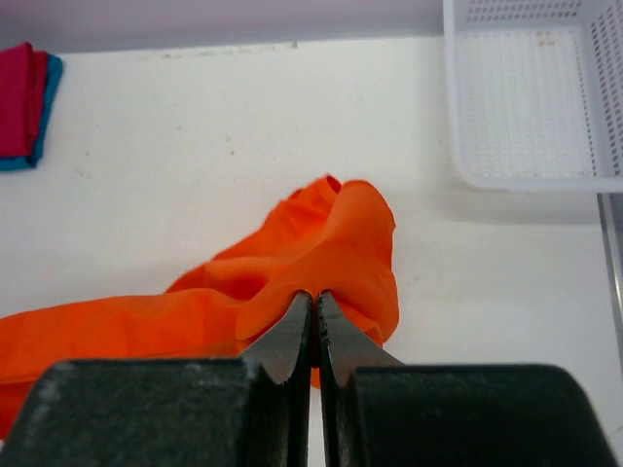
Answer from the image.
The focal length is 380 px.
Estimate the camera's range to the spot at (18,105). Looks like 627 millimetres.
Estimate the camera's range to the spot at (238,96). Looks like 631 millimetres.
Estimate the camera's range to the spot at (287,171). Looks like 586 millimetres.
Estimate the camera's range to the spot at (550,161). Looks like 548 millimetres.
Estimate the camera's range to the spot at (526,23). Looks like 603 millimetres.
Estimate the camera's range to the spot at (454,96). Looks like 476 millimetres.
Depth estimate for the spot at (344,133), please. 592 millimetres from the camera.
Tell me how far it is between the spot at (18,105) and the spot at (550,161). Best guess: 845 millimetres.
